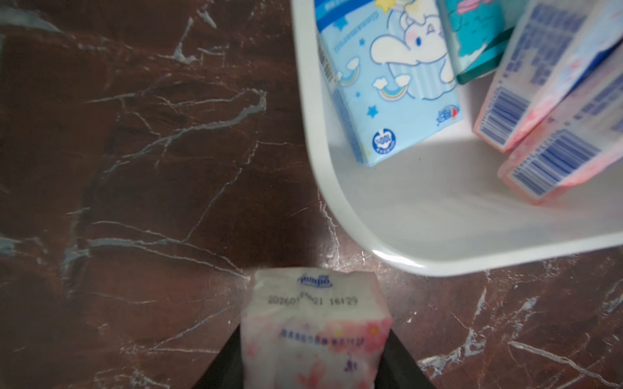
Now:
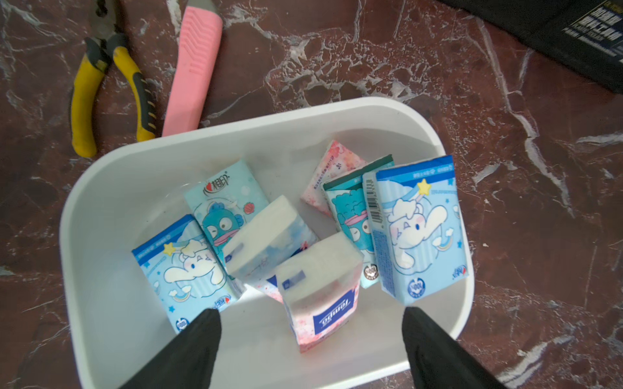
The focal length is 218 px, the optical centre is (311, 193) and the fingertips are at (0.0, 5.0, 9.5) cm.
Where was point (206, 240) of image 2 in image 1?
[438, 2]
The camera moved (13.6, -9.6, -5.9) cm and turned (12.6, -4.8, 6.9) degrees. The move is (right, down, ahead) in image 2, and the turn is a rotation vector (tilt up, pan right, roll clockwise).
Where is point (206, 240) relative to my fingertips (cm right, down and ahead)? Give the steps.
In image 1: (438, 2)
Lens distortion: small
Corrected for the turn = (438, 2) rotated by (-12.6, 4.8, -6.9) degrees = (422, 55)
Shift in x = 422 - 206 = 216 px
Pixels from centre = 422 - 311 = 111 px
Depth = (focal length * move right - pixels from centre * move ahead) / shift = (218 * 13.6 - 111 * (-5.9)) / 216 = (2964.8 - (-654.9)) / 216 = 3619.7 / 216 = 16.8 cm
Right of the camera ~ -8.1 cm
Down from the camera ~ 3.4 cm
From the fingertips = (right, down, depth) - fingertips = (-8.1, 3.4, 16.8) - (0.0, 5.0, 9.5) = (-8.1, -1.6, 7.3) cm
Between the fingers? no
